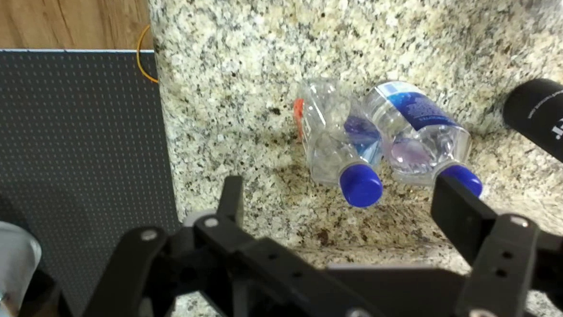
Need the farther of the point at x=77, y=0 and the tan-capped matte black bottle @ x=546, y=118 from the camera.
The point at x=77, y=0.
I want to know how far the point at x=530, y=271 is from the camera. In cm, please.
8.8 centimetres.
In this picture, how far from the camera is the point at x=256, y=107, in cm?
41.7 centimetres.
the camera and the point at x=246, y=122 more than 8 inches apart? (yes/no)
Yes.
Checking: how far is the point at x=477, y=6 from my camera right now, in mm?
385 millimetres.
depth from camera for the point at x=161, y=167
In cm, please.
145.6 centimetres.
